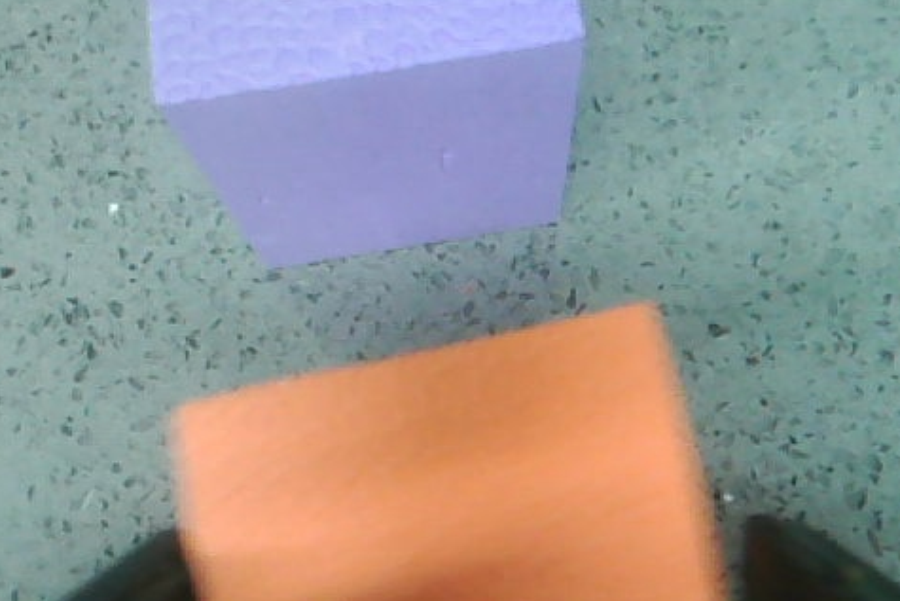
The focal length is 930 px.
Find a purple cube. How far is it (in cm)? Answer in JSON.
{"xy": [362, 103], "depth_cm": 13.4}
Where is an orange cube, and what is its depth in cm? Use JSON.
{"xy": [455, 556], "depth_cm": 10.7}
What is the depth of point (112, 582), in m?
0.095
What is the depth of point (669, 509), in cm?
10.8
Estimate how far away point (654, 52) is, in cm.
19.6
